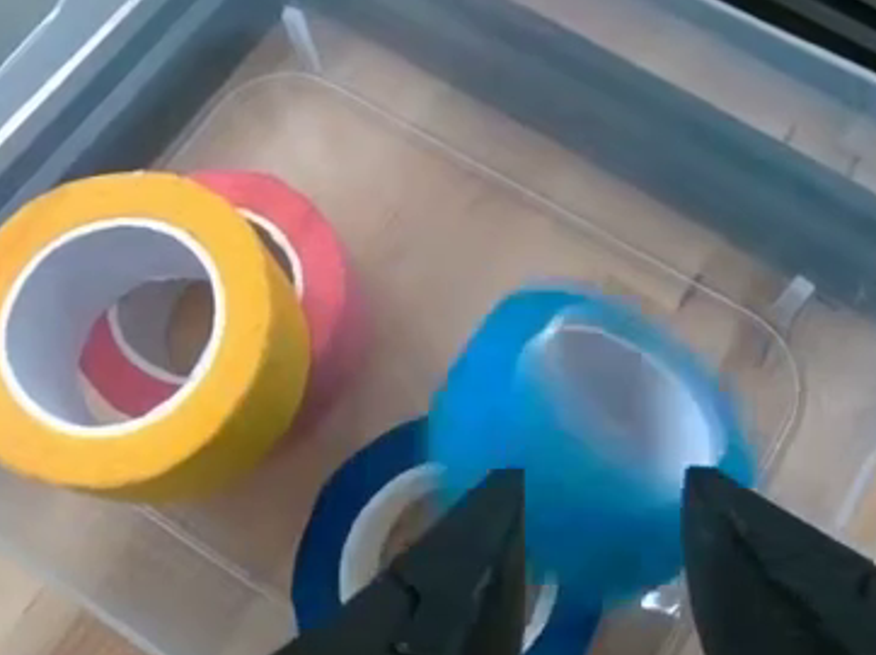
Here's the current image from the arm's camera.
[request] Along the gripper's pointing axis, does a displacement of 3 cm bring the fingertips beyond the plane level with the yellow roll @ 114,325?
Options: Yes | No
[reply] No
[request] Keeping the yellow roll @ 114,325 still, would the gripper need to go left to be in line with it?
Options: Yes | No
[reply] Yes
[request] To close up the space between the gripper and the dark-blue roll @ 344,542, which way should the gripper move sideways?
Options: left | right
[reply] left
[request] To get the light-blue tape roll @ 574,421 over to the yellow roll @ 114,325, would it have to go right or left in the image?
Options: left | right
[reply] left
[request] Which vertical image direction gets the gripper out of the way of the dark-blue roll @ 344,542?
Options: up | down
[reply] up
